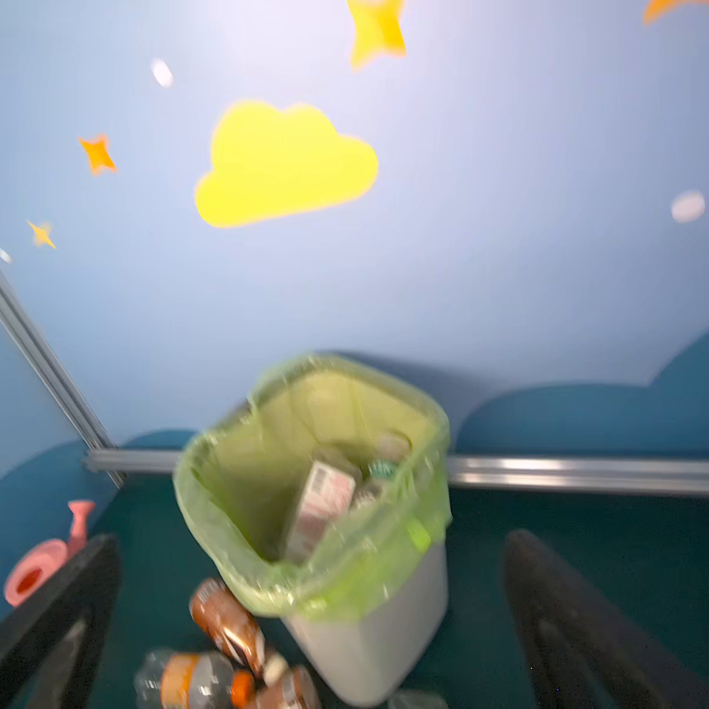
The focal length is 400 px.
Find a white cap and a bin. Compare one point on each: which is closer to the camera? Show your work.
White cap: pixel (275, 666), depth ≈ 50.4 cm
Bin: pixel (358, 601), depth ≈ 32.9 cm
Compare the depths: 32.9 < 50.4
Answer: bin
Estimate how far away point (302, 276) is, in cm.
55.4
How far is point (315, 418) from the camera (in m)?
0.565
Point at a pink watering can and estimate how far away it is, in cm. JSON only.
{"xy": [47, 557], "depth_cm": 65.2}
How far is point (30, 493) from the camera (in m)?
0.771
